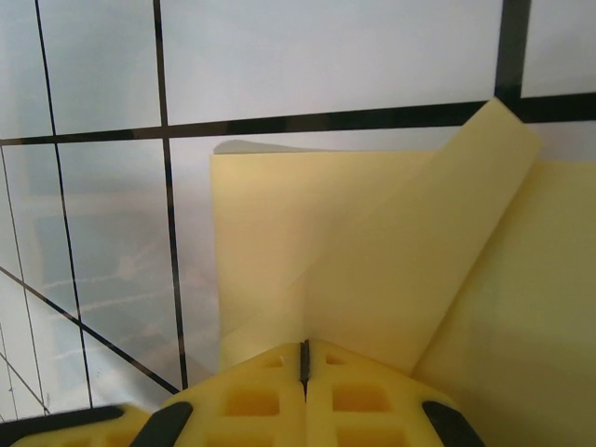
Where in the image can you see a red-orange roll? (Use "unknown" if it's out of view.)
unknown
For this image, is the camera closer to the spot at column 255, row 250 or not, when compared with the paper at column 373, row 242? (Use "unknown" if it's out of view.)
no
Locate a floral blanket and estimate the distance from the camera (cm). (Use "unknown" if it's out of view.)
unknown
